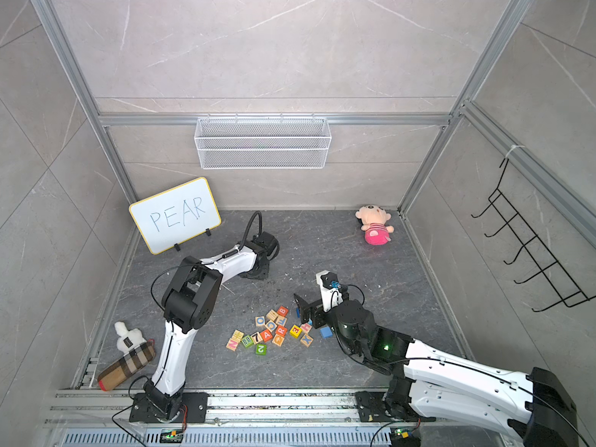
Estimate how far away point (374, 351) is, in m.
0.574
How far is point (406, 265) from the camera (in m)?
1.054
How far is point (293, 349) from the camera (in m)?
0.855
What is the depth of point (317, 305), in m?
0.670
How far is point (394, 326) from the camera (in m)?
0.903
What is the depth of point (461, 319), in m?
0.957
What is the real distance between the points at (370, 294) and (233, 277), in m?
0.552
